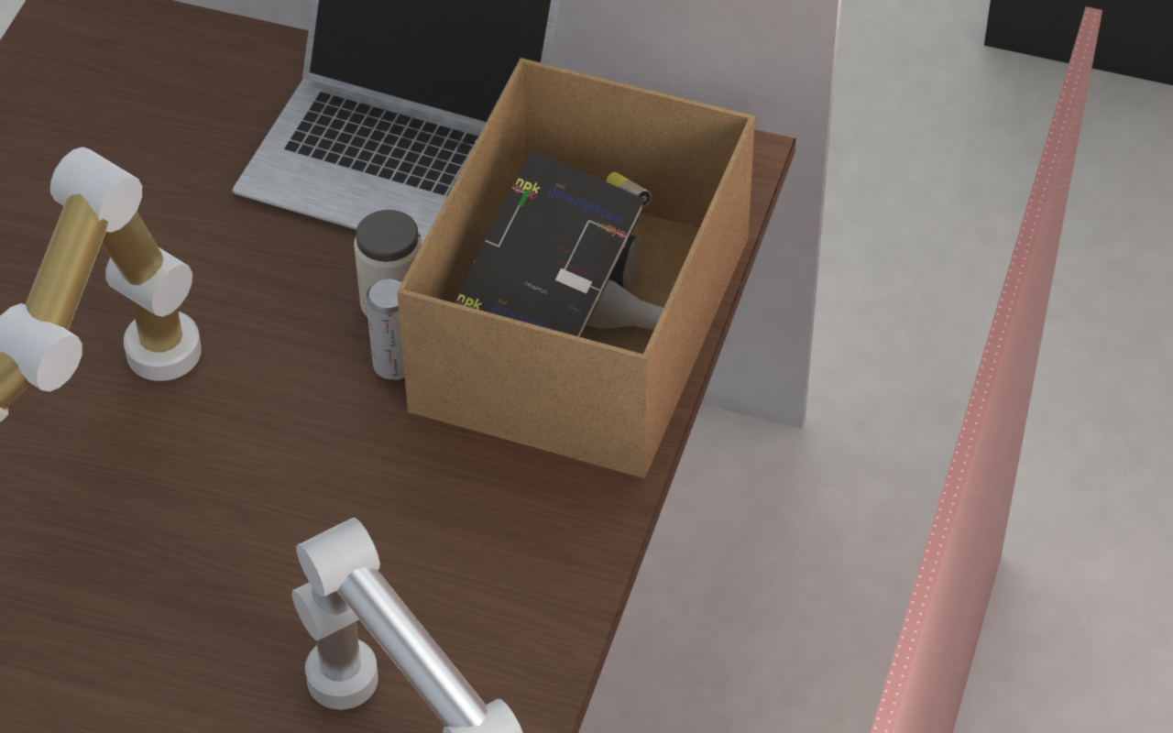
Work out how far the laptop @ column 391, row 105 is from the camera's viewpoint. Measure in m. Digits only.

3.66

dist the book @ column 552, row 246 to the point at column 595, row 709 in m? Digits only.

0.96

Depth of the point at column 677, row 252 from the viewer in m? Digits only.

3.51

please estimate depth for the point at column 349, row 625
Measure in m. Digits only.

3.00

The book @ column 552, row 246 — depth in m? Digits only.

3.31

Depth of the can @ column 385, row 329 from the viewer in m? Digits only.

3.31

